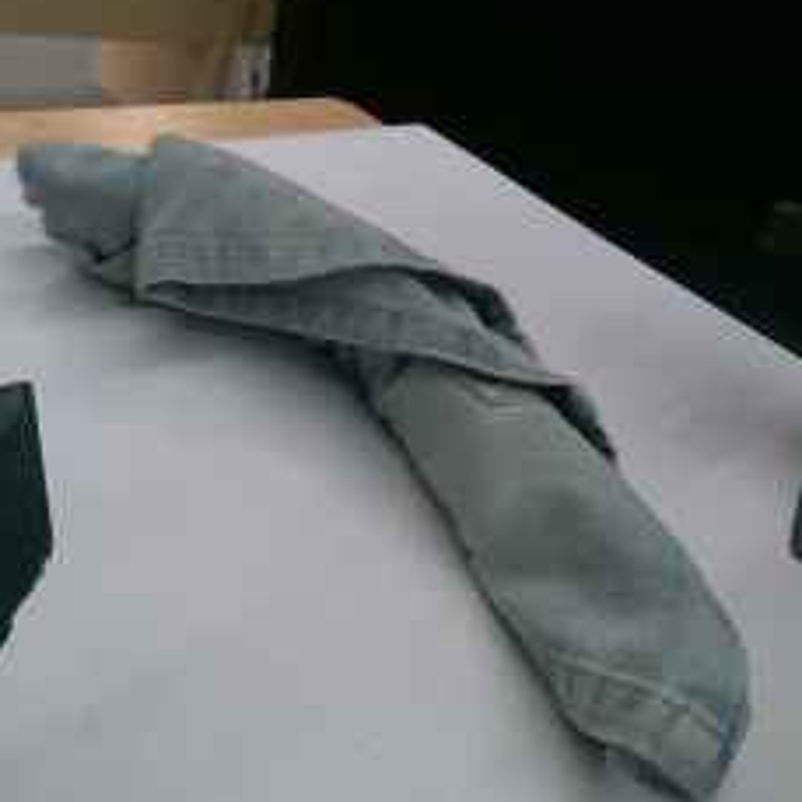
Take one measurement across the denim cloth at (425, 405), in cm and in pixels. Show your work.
Actual span: about 30.8 cm
Edge pixels: (152, 152), (748, 705)
Apparent span = sqrt((748 - 152)^2 + (705 - 152)^2) = 813 px
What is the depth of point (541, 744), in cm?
24.9
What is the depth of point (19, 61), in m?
2.10
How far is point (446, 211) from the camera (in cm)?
56.3
